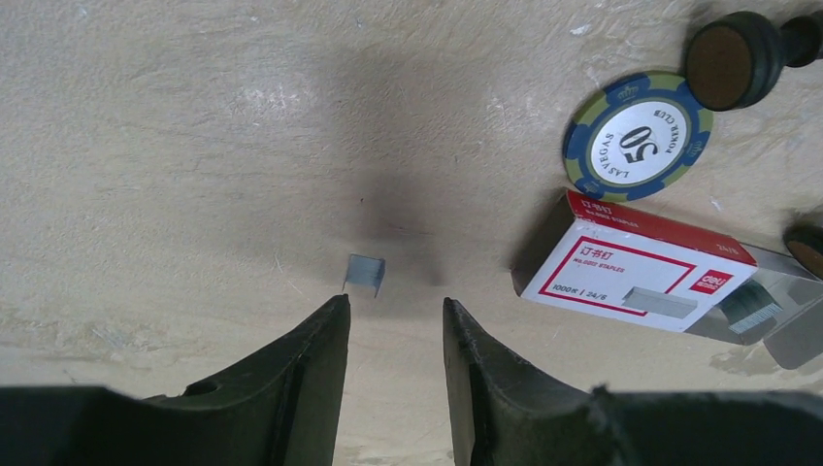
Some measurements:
In this picture, the black chess pawn is left of the gripper or right?
Right

Quick one: depth of the black chess pawn? No need to be exact.
Approx. 9 centimeters

